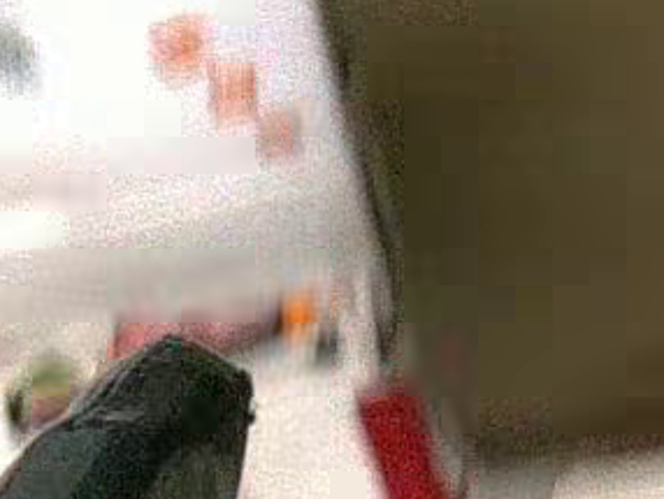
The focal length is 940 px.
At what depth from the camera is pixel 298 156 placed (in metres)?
0.492

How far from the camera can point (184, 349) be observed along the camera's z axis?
99 mm

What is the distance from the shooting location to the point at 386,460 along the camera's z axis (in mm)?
726

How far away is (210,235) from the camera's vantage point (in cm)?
54.9

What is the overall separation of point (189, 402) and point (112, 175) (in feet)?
1.335

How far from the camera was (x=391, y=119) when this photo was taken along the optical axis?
4.80 inches

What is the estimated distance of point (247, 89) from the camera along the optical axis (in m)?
0.438

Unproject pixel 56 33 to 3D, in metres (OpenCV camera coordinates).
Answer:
(-0.103, -0.081, 0.391)

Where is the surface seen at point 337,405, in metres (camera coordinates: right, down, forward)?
(0.005, 0.127, 0.763)

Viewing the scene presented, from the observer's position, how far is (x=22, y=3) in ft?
1.226

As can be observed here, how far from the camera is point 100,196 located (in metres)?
0.496

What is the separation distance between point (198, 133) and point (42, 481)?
399 millimetres

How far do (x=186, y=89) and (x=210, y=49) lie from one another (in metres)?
0.027

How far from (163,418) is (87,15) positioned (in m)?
0.330

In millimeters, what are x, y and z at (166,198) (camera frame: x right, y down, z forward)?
(-83, -25, 506)

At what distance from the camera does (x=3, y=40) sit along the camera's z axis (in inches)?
15.31

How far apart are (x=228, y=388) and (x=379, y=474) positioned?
2.141 ft
